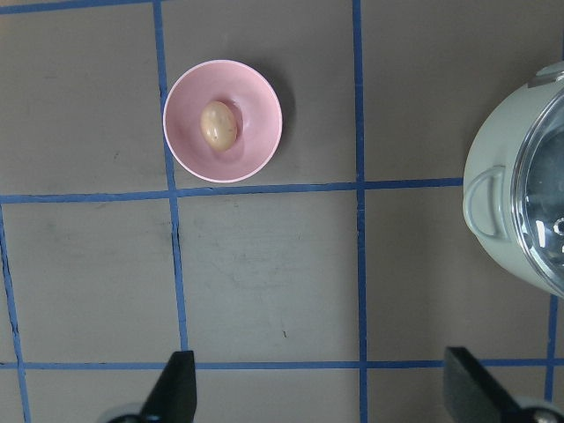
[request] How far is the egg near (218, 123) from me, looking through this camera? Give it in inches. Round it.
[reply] 19 inches
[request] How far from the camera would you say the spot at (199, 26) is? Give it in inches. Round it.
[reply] 19 inches
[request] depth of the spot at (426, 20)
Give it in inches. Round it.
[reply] 19 inches
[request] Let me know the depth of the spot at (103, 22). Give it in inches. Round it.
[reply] 20 inches
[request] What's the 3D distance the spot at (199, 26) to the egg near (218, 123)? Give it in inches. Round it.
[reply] 5 inches
